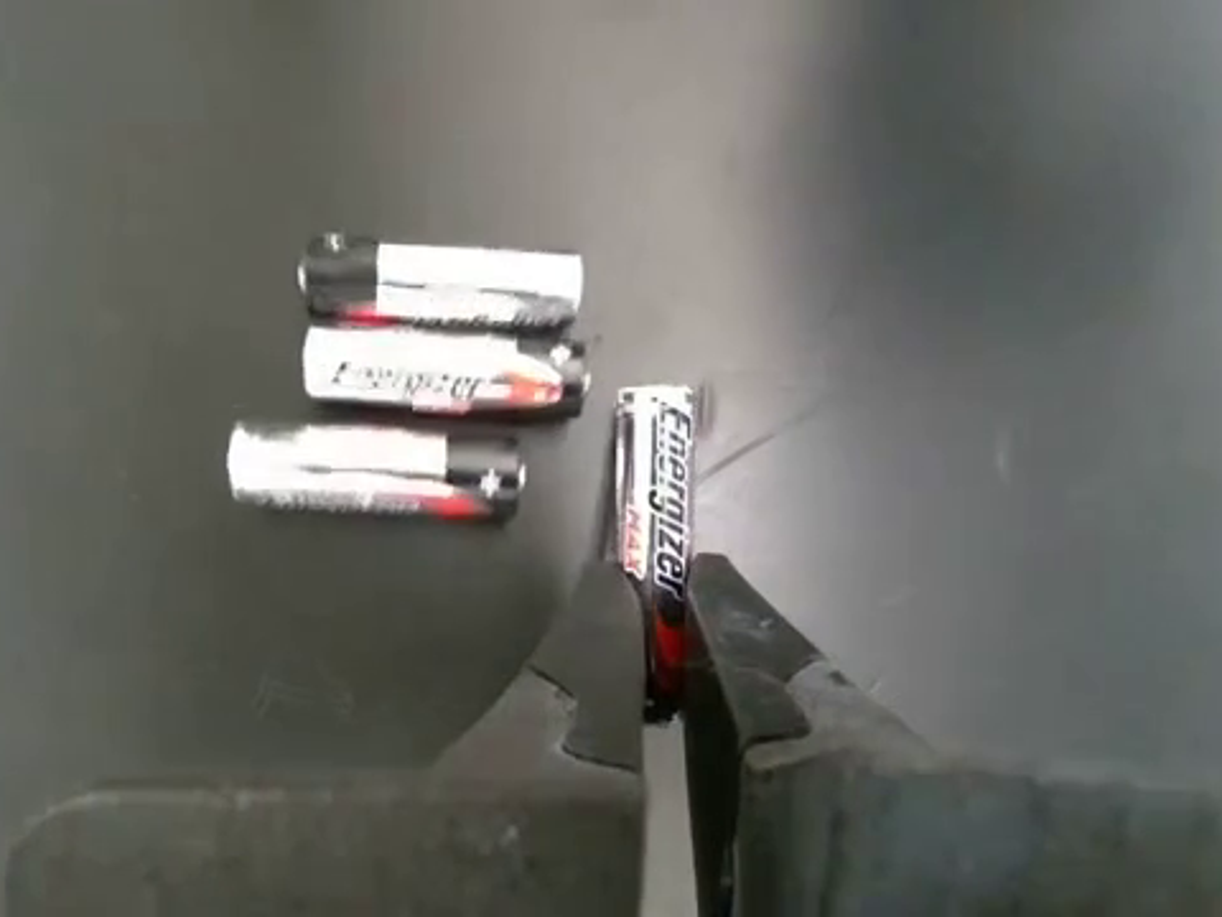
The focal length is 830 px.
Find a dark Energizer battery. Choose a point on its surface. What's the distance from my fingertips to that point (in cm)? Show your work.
Where the fingertips would meet: pixel (626, 603), depth ≈ 10.9 cm
Dark Energizer battery: pixel (339, 469), depth ≈ 14.2 cm
Forward = object depth - fingertip depth = 14.2 - 10.9 = 3.3 cm
Right of the fingertips ≈ -4.6 cm
Down from the fingertips ≈ -1.7 cm
Distance = sqrt(forward^2 + right^2 + down^2) = sqrt(3.3^2 + (-4.6)^2 + (-1.7)^2) = 5.9 cm
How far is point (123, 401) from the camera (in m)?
0.147
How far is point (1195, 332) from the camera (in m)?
0.175
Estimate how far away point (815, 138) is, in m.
0.170
